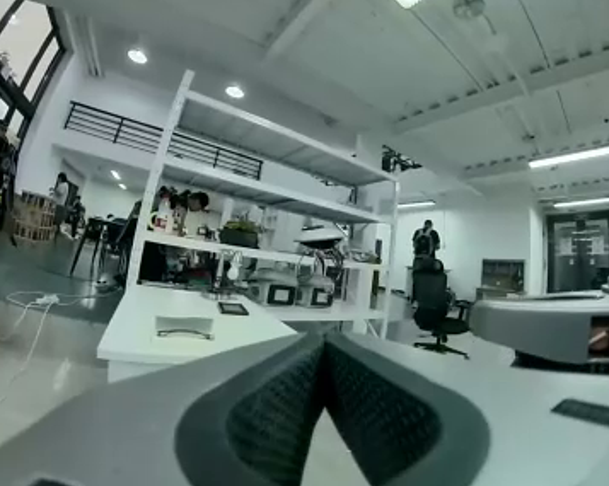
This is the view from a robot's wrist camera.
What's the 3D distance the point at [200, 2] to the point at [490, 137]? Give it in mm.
Around 3790mm
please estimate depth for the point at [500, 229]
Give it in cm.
Around 444.5cm
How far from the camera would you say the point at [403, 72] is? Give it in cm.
Around 205.4cm
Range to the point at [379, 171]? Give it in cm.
Around 213.3cm
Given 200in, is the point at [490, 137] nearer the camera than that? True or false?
True
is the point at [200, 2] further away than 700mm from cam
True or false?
True
